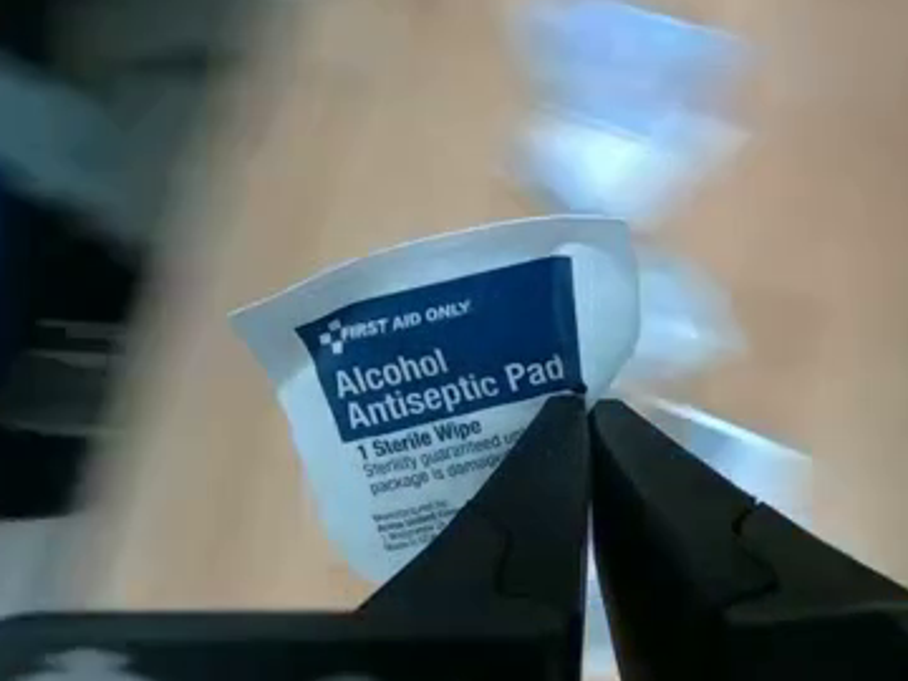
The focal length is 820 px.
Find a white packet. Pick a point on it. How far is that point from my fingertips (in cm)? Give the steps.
Where the fingertips would meet: at (606, 442), depth ~ 10.9 cm
White packet: at (419, 346), depth ~ 12.0 cm
Forward = object depth - fingertip depth = 12.0 - 10.9 = 1.1 cm
Right of the fingertips ~ -2.6 cm
Down from the fingertips ~ -1.2 cm
Total distance = sqrt(forward**2 + right**2 + down**2) = sqrt(1.1**2 + (-2.6)**2 + (-1.2)**2) = 3.1 cm
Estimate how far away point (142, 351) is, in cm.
50.8
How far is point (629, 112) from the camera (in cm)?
37.7
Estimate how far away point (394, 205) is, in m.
0.444
